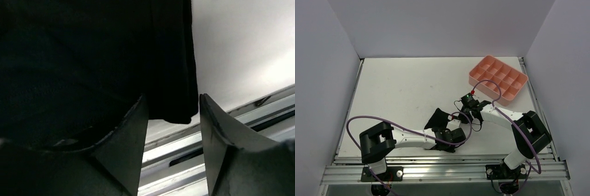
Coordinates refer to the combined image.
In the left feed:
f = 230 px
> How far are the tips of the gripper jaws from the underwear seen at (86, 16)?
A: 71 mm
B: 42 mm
A
